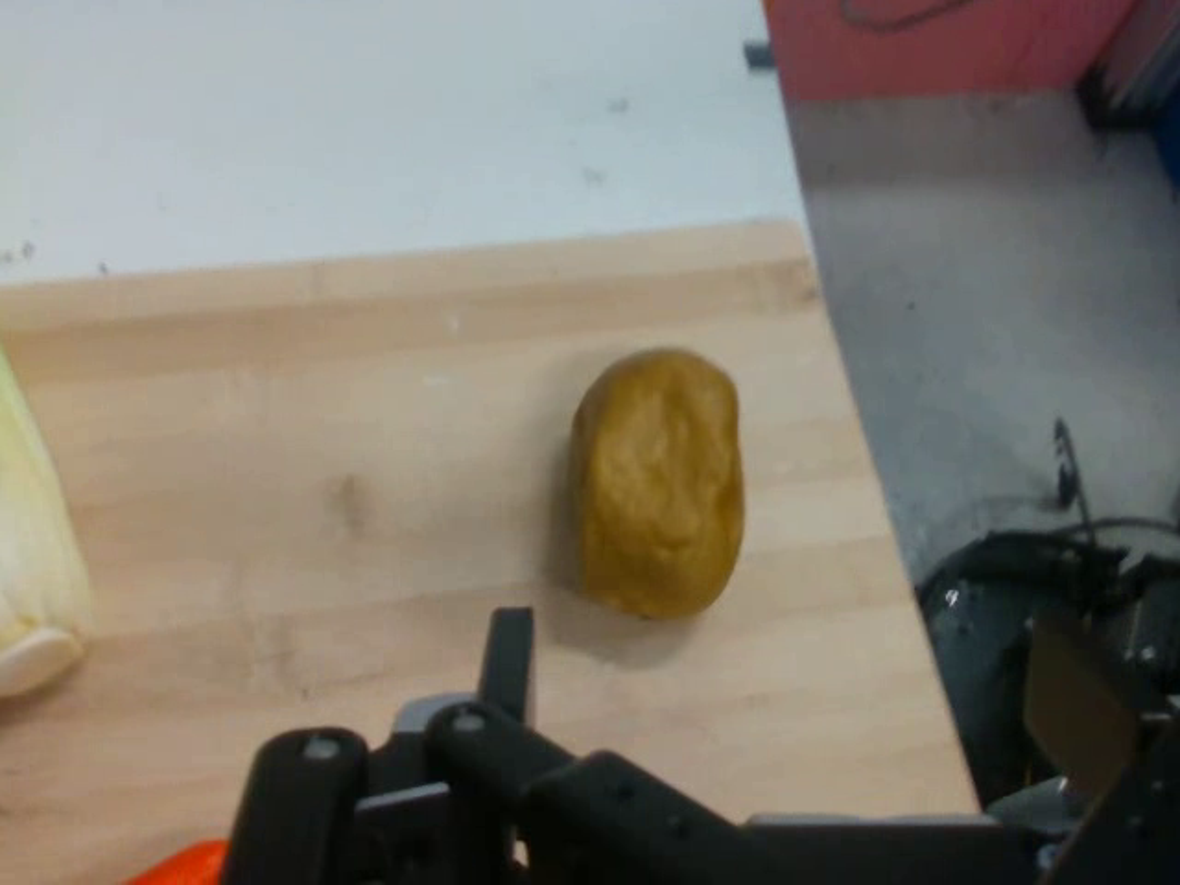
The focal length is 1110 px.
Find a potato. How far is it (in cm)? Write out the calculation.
Location: (660, 485)
Edges: (656, 349), (656, 620)
Size in pixels = 620 - 349 = 271 px
Actual size ~ 9.1 cm
Depth = focal length * actual size / size in pixels = 1110 * 9.1 / 271 = 37.3 cm
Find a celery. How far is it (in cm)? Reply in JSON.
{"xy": [28, 590], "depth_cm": 32.6}
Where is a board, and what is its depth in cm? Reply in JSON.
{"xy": [279, 496], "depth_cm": 38.6}
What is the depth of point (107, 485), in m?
0.381
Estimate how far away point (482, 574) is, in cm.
38.1
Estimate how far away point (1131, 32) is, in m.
1.118
